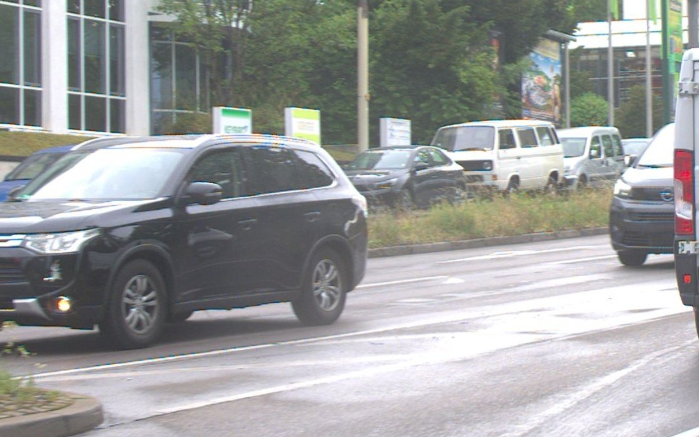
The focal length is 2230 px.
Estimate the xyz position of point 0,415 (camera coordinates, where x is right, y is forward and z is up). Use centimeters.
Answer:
(-180, 1165, -101)

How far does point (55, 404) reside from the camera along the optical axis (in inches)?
473

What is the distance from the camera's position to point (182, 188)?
19498mm

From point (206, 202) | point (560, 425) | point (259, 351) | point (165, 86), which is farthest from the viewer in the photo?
point (165, 86)

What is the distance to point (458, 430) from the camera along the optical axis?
1205cm

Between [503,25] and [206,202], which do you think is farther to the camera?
[503,25]

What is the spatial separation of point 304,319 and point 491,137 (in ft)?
106

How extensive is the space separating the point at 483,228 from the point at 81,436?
23653 millimetres

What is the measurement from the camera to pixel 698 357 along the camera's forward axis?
15822 millimetres

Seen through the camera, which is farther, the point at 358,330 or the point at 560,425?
the point at 358,330

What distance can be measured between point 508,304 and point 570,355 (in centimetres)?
601

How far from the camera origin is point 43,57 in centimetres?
4734

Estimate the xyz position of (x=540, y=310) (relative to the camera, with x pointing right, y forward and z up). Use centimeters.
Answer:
(176, 2062, -84)

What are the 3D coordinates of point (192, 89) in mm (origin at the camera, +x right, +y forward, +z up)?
(-3937, 56085, 3209)

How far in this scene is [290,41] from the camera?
5201 cm

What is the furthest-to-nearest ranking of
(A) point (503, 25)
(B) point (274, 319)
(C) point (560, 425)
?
(A) point (503, 25), (B) point (274, 319), (C) point (560, 425)

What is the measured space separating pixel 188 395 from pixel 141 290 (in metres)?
3.33

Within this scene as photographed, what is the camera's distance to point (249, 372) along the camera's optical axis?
1477 cm

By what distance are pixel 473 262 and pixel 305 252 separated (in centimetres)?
1063

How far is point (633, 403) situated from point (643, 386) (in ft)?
3.10

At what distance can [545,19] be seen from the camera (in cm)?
6315

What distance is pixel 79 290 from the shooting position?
16506 millimetres

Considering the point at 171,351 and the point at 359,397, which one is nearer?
the point at 359,397
